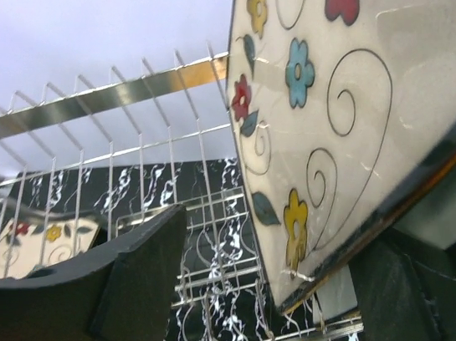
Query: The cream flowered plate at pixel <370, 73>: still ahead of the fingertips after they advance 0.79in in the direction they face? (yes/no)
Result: No.
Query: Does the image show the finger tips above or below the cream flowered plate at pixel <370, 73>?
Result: Below.
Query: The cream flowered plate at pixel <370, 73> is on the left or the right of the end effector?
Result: Right.
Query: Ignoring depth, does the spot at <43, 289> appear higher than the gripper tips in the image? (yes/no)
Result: No.
